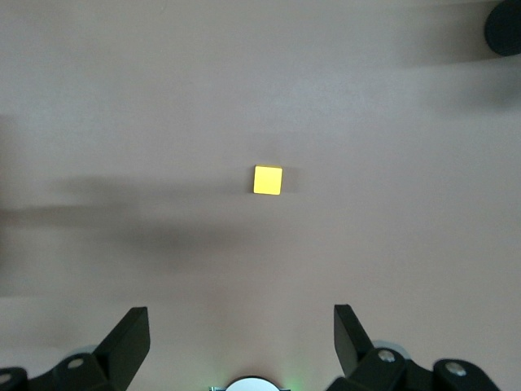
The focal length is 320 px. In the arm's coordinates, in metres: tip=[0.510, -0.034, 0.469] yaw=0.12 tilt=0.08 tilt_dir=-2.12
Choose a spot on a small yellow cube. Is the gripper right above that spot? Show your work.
Small yellow cube: at (269, 175)
Where the gripper would land: (265, 188)
Gap right in the picture ~ 0.007 m
Gap up in the picture ~ 0.024 m
Picture right, in the arm's axes = (cos(yaw), sin(yaw)) = (cos(0.12), sin(0.12)) = (0.993, 0.120)
Picture up, in the arm's axes = (-sin(yaw), cos(yaw)) = (-0.120, 0.993)
Move = gap right * picture right + gap up * picture up = 0.007 * (0.993, 0.120) + 0.024 * (-0.120, 0.993) = (0.004, 0.025) m
New position = tip + move = (0.510, -0.034) + (0.004, 0.025) = (0.514, -0.009) m
Length of the move = sqrt(0.004**2 + 0.025**2) = 0.025 m
Lined up (within 0.02 m)? 0.025 >= 0.02, so no
